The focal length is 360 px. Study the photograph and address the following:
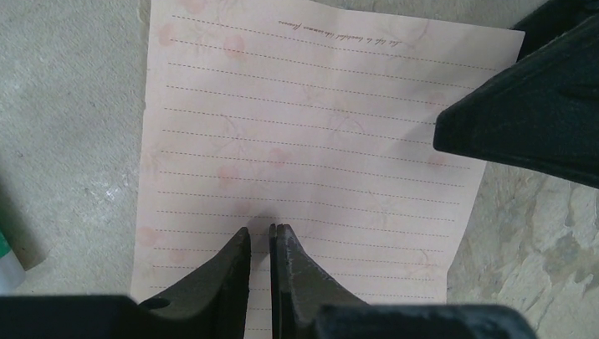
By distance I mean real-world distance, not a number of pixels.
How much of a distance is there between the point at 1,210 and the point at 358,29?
0.499 ft

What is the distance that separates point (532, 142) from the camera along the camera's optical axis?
10.3cm

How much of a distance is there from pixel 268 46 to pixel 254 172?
0.050 metres

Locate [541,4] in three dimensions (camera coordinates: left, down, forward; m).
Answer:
(-0.111, -0.075, 0.168)

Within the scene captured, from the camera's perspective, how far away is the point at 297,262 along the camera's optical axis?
0.351 ft

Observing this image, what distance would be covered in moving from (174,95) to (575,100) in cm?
12.5

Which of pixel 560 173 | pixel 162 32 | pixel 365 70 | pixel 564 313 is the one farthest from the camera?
pixel 564 313

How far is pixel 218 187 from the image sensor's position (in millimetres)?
144

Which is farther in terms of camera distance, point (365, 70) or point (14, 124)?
point (365, 70)

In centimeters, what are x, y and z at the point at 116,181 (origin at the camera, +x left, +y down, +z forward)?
(7.0, 0.4, 13.3)

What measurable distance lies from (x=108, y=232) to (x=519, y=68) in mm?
150

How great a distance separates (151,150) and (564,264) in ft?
0.735

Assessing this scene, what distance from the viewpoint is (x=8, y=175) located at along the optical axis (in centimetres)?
12.3

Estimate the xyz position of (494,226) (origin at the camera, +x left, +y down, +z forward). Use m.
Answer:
(-0.099, 0.029, 0.186)

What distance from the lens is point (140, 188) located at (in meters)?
0.136

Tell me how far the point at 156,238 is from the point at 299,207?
0.198 ft

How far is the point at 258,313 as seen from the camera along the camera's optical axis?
16.2 cm

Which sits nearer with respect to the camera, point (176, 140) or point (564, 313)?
point (176, 140)

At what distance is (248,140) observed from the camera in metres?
0.144

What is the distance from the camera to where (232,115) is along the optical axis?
0.460ft

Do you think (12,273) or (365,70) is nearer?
(12,273)

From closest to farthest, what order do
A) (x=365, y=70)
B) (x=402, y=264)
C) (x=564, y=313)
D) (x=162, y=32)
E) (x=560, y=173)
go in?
(x=560, y=173)
(x=162, y=32)
(x=365, y=70)
(x=402, y=264)
(x=564, y=313)

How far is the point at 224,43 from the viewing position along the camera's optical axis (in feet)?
0.442
